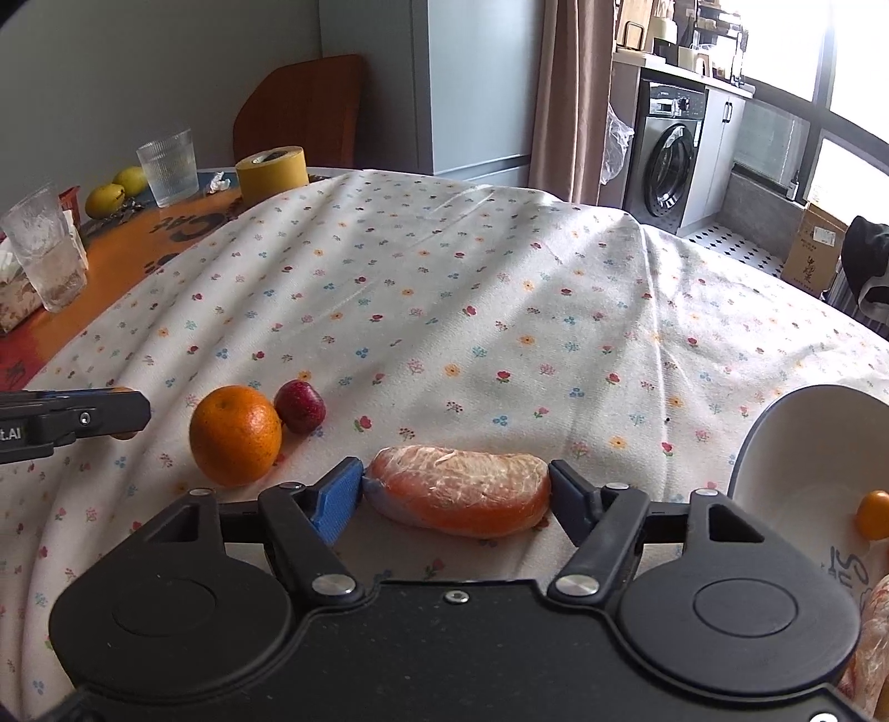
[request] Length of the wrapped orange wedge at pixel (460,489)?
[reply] approx. 6 centimetres
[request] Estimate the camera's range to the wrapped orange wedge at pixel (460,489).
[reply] approx. 12 centimetres
